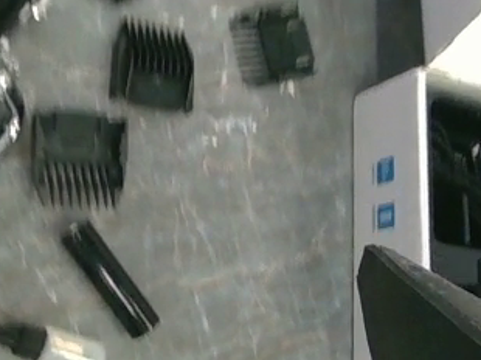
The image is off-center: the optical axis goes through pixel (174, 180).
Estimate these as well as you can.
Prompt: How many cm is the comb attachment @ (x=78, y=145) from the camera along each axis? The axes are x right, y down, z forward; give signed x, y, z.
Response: (-5.0, -1.8, 35.2)

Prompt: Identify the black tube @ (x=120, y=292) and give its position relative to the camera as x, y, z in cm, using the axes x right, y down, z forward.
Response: (-2.7, 5.7, 34.3)

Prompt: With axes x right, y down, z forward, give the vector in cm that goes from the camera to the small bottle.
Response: (-5.5, 8.2, 32.1)

